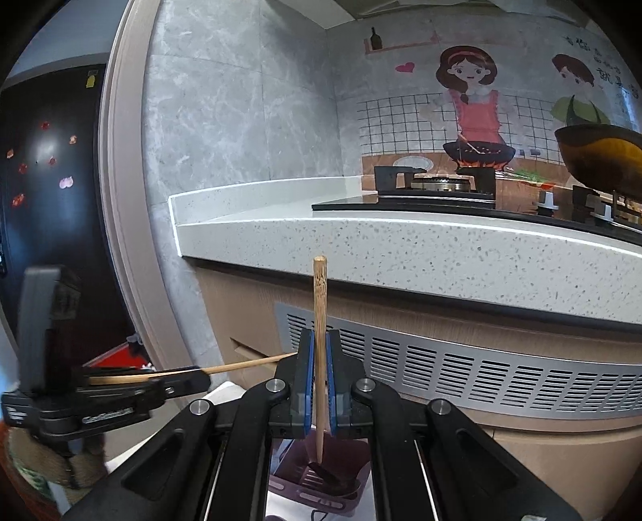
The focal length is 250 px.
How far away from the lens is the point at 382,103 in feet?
2.035

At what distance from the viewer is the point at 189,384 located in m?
0.152

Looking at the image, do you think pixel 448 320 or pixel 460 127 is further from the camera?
pixel 460 127

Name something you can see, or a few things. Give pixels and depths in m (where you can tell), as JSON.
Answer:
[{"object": "purple holder", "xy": [357, 453], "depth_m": 0.220}, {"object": "speckled white countertop", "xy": [401, 256], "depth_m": 0.169}, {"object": "dark wok", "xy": [602, 152]}, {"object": "grey vent grille", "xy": [481, 372], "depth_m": 0.178}, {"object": "knitted sleeve", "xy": [41, 455]}]

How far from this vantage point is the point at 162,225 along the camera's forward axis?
1.114 ft

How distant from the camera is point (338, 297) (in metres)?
0.245

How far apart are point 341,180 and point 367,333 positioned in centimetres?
64.0

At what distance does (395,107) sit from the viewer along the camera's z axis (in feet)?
1.989

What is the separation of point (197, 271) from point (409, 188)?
1.296 ft

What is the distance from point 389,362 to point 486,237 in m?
0.158

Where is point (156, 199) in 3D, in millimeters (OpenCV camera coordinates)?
(-261, -115, 323)

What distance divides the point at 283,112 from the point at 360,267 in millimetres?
529

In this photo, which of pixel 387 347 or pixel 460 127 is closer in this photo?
pixel 387 347

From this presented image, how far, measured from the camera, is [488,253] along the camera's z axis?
132 mm

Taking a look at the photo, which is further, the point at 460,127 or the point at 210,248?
the point at 460,127

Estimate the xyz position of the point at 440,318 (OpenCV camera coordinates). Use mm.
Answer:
(103, 40, 191)

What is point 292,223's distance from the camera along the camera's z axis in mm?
216

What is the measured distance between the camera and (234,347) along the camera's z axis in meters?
0.423
